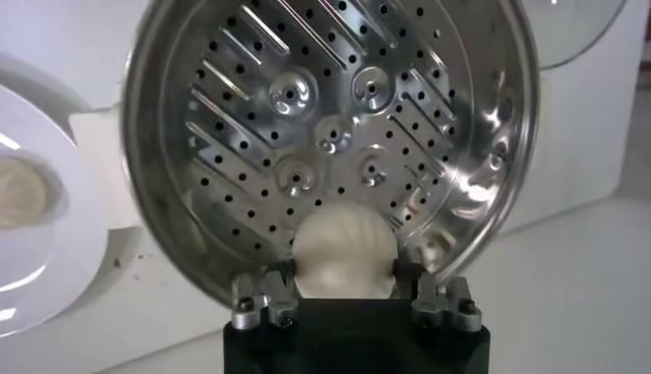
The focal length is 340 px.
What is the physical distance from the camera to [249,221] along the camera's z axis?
0.31m

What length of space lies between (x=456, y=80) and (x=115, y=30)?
349 mm

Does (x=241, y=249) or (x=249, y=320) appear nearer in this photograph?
(x=249, y=320)

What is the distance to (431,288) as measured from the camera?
17.0 cm

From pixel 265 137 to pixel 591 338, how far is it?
0.42m

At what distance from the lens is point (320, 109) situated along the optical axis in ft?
0.94

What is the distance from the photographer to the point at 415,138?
31.6cm

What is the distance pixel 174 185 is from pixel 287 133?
100 mm

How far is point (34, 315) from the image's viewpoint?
412mm

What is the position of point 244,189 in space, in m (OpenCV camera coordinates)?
(-0.074, -0.001, 0.295)

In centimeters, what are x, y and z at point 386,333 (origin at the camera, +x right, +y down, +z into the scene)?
(2.3, 5.9, 13.9)

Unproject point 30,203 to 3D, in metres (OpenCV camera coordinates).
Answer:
(-0.333, 0.014, 0.372)

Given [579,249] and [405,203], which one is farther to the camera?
[579,249]

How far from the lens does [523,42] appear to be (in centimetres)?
24.0

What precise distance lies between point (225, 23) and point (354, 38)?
0.332 feet

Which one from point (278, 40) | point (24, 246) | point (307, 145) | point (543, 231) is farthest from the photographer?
point (543, 231)

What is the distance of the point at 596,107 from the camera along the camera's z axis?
0.56m

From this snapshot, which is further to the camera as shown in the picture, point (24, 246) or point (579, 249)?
point (579, 249)

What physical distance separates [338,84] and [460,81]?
0.379 ft

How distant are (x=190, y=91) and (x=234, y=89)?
0.107 feet

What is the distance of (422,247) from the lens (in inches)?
12.65

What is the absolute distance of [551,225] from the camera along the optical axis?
59.4 cm

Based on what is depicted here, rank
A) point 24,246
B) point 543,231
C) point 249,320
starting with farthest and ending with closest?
1. point 543,231
2. point 24,246
3. point 249,320
